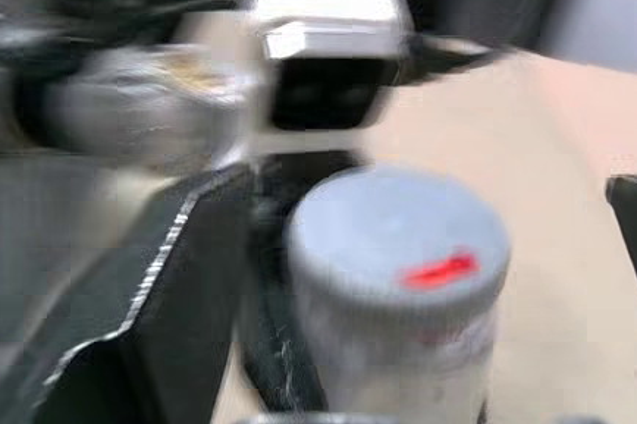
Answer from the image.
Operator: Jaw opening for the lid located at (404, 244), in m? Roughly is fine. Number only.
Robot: 0.05
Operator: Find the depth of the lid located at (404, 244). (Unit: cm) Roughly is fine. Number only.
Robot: 12
